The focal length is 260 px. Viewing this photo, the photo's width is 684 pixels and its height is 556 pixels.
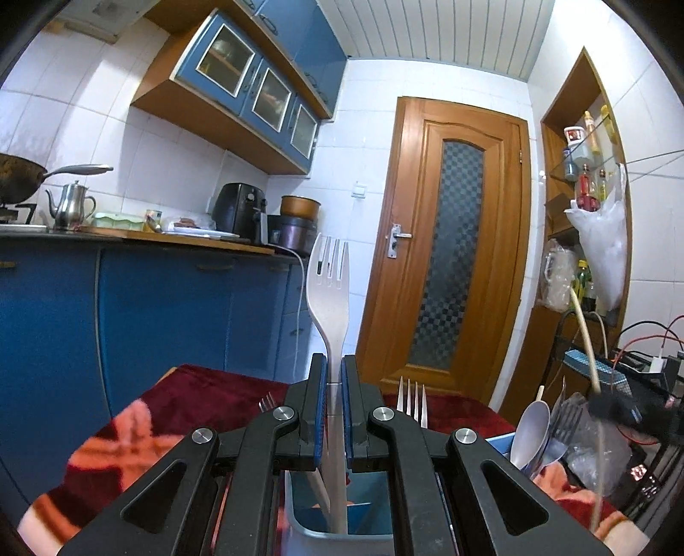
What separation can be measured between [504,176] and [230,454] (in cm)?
163.5

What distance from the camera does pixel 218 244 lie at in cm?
66.3

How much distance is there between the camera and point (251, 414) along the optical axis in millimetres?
297

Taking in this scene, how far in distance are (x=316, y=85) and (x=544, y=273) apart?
1550mm

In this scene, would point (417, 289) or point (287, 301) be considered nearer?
point (287, 301)

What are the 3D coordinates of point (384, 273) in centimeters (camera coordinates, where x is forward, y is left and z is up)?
(134.4, -24.6, 10.1)

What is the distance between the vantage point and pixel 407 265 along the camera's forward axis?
4.333 feet

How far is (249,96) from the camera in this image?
0.846m

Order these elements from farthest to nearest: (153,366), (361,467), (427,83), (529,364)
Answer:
(427,83) → (529,364) → (153,366) → (361,467)

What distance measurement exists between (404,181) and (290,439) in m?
1.420

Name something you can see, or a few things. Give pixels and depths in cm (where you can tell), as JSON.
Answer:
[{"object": "metal fork", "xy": [408, 402], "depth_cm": 15.9}, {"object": "blue-grey utensil holder", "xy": [299, 505]}, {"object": "spoon", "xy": [530, 432], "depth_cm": 14.5}, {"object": "tabletop", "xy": [205, 394], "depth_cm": 31.0}, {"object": "white plastic fork", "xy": [328, 295], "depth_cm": 13.3}]

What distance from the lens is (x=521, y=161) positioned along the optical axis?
3.682 feet

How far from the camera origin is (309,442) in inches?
2.78

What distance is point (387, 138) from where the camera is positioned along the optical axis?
4.496 feet

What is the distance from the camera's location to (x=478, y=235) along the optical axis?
1238mm

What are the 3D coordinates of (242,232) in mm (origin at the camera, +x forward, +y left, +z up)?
(1056, 398, 258)

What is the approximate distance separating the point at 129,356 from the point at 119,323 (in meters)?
0.086

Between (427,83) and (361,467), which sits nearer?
(361,467)
